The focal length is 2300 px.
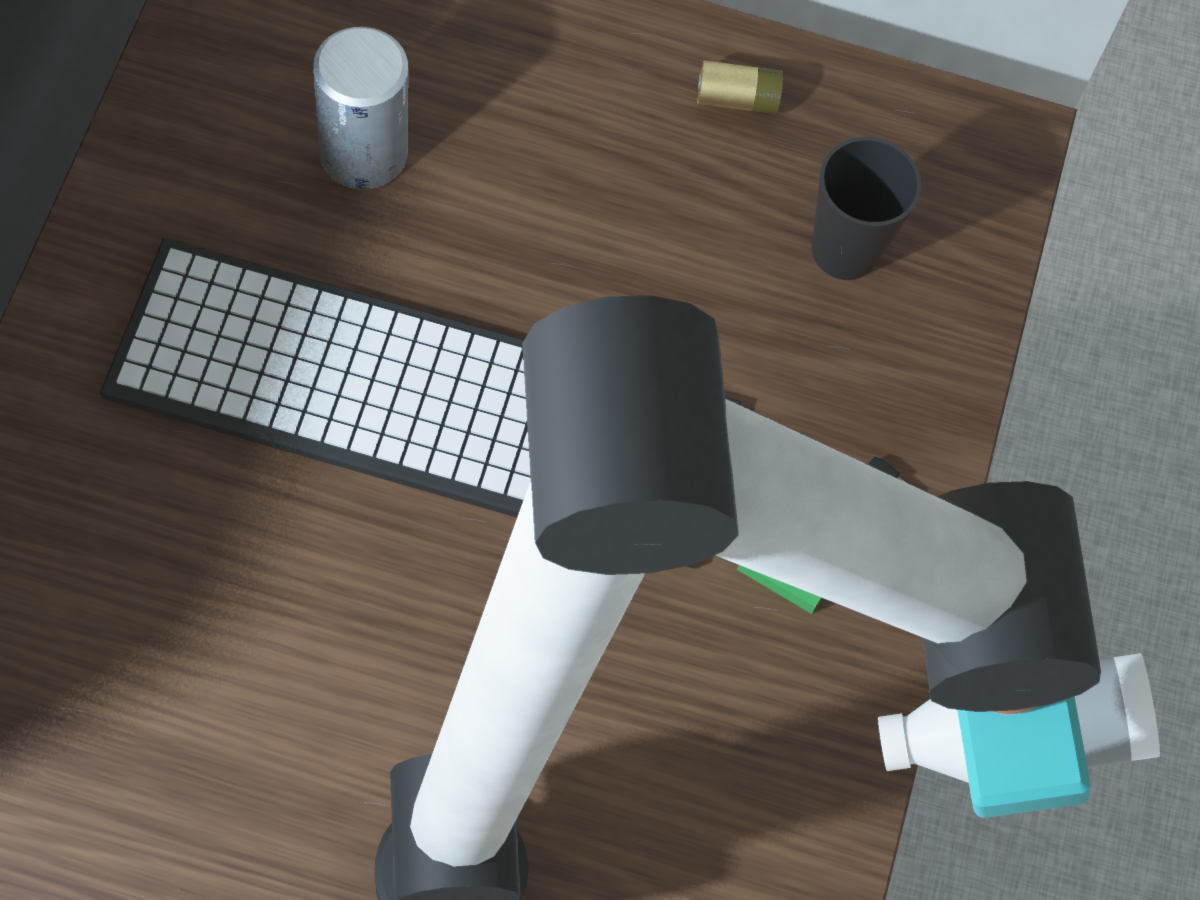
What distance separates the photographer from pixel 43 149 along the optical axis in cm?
176.8

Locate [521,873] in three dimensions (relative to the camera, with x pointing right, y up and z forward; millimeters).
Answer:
(-50, -271, 1476)

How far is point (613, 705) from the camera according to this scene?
156.2 centimetres

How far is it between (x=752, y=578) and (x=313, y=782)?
0.334 m

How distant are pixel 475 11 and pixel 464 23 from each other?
0.046 ft

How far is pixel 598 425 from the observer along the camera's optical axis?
82.6 centimetres

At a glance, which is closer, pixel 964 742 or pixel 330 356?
pixel 964 742

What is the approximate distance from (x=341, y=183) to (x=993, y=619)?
0.850 metres

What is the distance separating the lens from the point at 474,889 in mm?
1355

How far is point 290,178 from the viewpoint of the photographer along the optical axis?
1.705 m

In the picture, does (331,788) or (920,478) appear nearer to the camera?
(331,788)

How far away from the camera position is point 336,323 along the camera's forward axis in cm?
164.5

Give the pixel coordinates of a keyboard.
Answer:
[328,376]

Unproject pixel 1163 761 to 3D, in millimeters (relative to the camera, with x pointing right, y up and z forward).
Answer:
(617, -341, 2522)

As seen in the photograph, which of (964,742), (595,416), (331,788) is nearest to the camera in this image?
(595,416)

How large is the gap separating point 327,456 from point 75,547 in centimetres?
18.2

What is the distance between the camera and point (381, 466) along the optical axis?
5.260 feet

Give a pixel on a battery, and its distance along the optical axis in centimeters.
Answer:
(740, 87), 173.2 centimeters

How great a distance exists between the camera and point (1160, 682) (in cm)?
255.9
